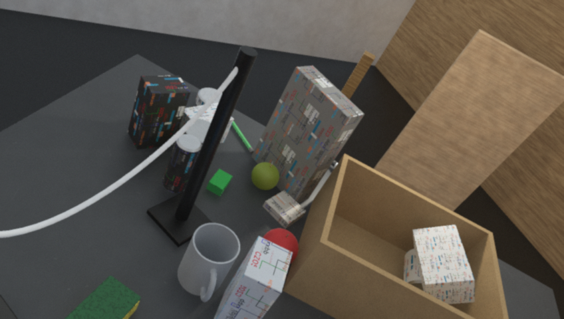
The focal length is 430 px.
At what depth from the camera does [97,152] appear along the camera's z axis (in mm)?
944

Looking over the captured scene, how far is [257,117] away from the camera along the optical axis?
290.7 cm

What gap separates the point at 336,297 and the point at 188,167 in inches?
15.64

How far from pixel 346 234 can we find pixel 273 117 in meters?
0.341

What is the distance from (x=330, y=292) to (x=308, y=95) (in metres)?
0.421

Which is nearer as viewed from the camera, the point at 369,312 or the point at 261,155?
the point at 369,312

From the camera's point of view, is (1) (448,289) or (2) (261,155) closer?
(1) (448,289)

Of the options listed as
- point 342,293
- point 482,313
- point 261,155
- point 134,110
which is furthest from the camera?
point 261,155

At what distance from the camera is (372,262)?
3.402 feet

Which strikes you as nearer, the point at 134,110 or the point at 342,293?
the point at 342,293

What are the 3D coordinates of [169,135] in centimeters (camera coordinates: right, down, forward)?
(-26.4, -5.7, 102.2)

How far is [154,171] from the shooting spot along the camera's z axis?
0.972 metres

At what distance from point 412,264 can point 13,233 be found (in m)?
0.805

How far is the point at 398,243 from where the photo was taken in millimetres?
1107

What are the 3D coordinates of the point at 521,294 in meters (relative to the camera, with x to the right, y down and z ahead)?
(0.657, 0.369, 1.188)

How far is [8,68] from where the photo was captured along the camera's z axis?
2303mm

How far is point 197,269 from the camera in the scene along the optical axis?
751mm

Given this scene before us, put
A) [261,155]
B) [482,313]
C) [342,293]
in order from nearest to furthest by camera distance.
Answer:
[342,293] → [482,313] → [261,155]

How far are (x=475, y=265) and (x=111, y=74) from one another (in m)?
1.030

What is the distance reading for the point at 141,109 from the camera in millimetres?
949

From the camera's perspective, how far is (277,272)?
67.9cm

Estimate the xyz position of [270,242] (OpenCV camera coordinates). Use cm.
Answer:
(-1.9, 13.8, 71.8)
